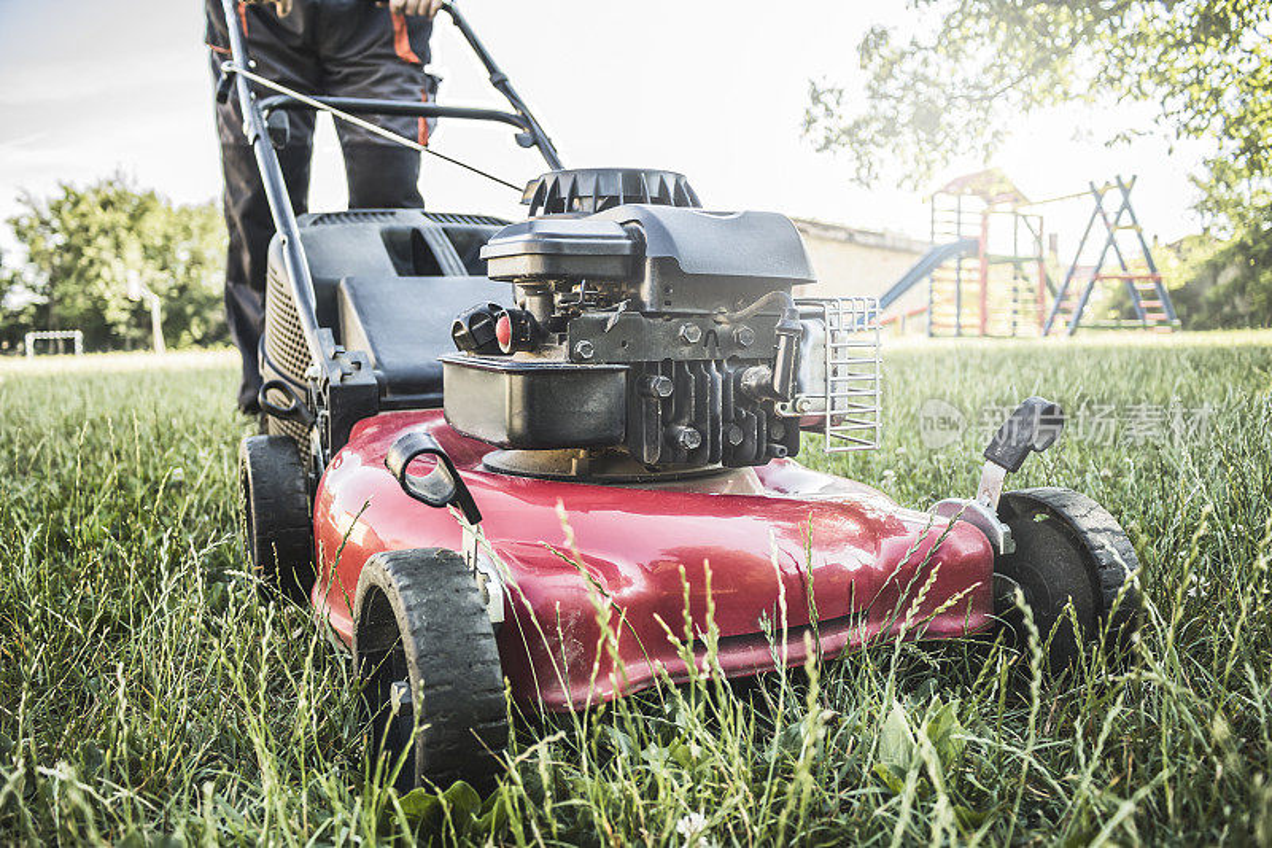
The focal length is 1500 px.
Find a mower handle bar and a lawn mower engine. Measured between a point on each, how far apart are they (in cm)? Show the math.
Mower handle bar: at (391, 110), depth ≈ 187.5 cm
Lawn mower engine: at (639, 334), depth ≈ 137.9 cm
Offset across the image ≈ 43.7 cm
Depth offset = 187.5 - 137.9 = 49.6 cm
Total distance = √(offset across the image² + depth offset²) = √(43.7² + 49.6²) = 66.1 cm
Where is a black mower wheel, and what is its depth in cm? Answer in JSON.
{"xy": [430, 669], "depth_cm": 109.0}
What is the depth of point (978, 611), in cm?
134.4
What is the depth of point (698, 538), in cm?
126.1
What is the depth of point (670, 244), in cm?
135.0
